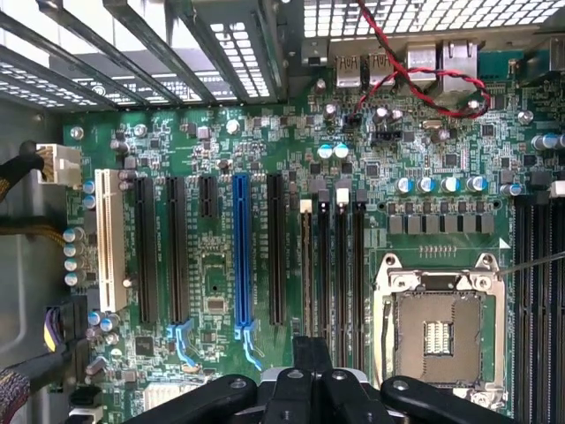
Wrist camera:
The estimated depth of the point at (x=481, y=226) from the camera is 19.7 cm.
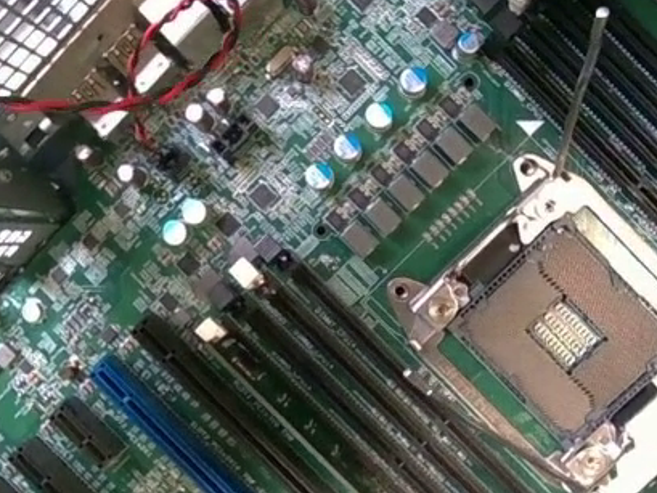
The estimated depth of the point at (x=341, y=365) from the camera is 20.4 cm.
